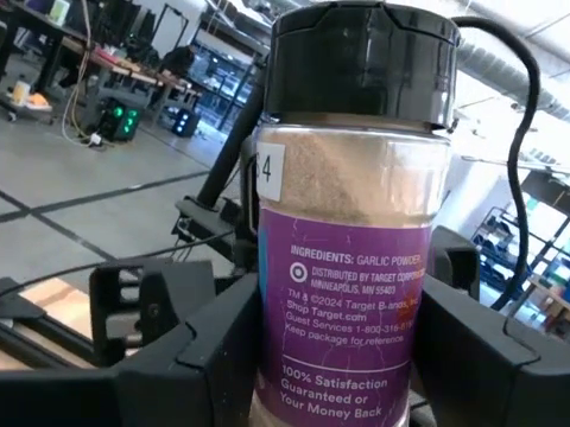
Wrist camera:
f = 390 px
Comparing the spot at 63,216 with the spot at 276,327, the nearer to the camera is the spot at 276,327.
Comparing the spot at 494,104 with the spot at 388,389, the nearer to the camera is the spot at 388,389.
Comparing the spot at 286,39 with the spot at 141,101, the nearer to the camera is the spot at 286,39.
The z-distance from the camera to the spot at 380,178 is 7 centimeters.
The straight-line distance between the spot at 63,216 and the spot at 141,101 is 266 centimeters.
